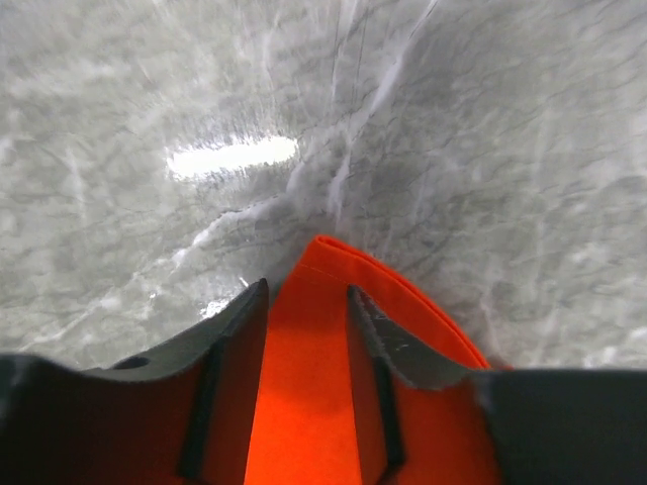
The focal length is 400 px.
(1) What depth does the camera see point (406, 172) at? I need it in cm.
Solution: 14.2
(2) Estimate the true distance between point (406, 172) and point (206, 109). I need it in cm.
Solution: 7.4
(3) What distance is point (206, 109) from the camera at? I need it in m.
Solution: 0.137
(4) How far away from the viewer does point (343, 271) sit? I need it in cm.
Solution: 15.1
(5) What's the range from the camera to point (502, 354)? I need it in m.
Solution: 0.163
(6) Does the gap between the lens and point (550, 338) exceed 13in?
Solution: no
